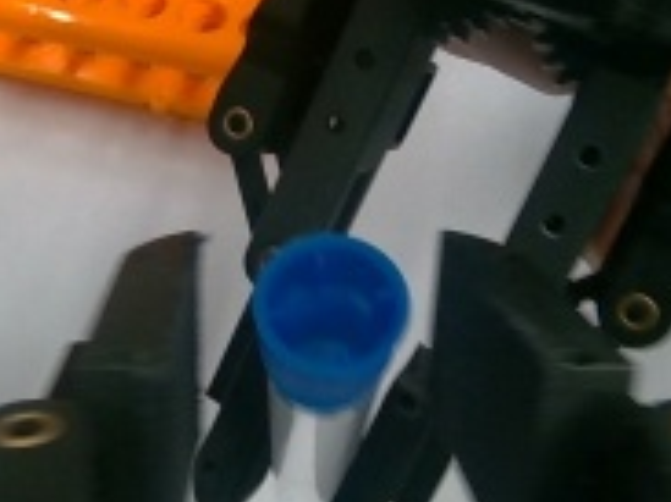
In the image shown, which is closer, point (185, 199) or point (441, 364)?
point (441, 364)

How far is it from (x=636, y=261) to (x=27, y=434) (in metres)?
0.092

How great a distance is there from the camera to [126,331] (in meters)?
0.079

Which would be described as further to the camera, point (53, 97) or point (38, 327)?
point (53, 97)

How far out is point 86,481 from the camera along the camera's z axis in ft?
0.205

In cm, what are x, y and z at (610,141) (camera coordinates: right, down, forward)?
(3.8, -1.6, 11.7)

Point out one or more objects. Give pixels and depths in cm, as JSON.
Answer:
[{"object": "blue cap", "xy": [331, 316], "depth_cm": 8.8}]

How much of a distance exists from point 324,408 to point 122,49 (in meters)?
0.203

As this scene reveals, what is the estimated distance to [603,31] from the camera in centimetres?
11.3

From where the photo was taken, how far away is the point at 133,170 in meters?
0.298

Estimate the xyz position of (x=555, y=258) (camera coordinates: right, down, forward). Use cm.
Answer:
(3.2, 0.1, 12.3)

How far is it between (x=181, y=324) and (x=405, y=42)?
64 mm

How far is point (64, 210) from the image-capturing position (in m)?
0.284

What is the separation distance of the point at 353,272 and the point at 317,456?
50 millimetres

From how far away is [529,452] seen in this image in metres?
0.080

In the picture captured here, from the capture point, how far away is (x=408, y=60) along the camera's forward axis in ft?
0.418

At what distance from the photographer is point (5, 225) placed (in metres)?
0.277

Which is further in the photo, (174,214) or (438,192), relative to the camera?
(438,192)
